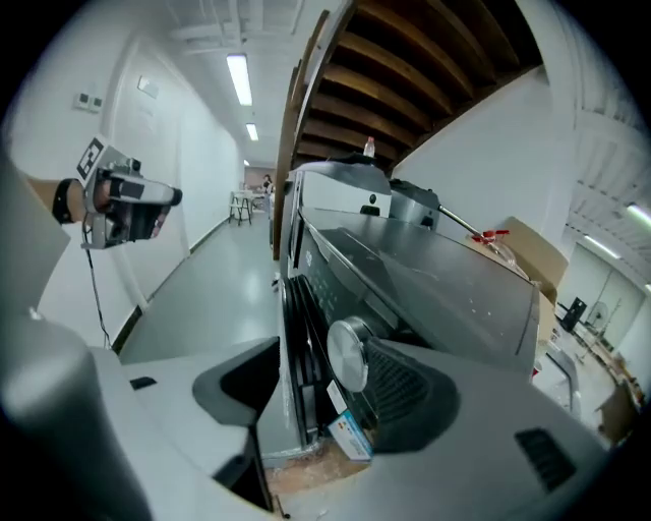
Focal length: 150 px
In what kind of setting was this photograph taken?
An indoor room with white walls.
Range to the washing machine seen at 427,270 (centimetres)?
14.7 cm
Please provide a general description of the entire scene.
A wide-angle view shows a large grey appliance with a round silver knob, seen at a tilt beneath a structure of brown slats. On the left, an arm with a black wristband is beside a handheld device bearing a black-and-white square marker, and a pale corridor extends into the background. Cardboard and assorted items are visible on the right.
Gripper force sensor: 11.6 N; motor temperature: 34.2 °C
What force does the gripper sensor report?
The gripper force sensor reports 11.6 N.
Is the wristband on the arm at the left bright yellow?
No, the wristband is black.
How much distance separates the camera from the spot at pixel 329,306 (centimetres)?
18.7 cm
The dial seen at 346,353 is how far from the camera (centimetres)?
11.7 cm
